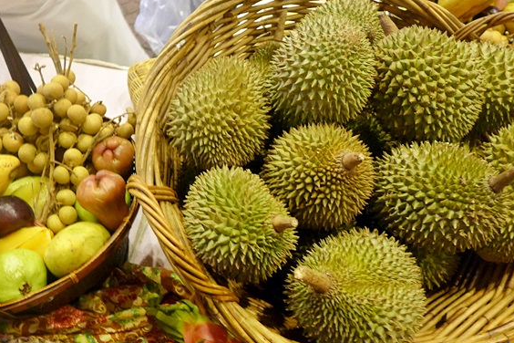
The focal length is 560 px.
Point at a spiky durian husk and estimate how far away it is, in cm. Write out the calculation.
Pixel: (359, 296)
Edges: (286, 292), (425, 297)
Span in the image = sqrt((425 - 286)^2 + (297 - 292)^2) = 139 px
Real span: about 15.6 cm
Distance from the camera = focal length * real span / span in the image = 560 * 15.6 / 139 = 62.8 cm
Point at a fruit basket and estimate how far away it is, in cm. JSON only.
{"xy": [452, 306], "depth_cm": 72.8}
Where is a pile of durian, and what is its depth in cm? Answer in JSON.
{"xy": [364, 170], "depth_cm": 68.2}
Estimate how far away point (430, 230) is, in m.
0.669
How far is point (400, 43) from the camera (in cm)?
71.2
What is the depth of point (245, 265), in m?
0.638
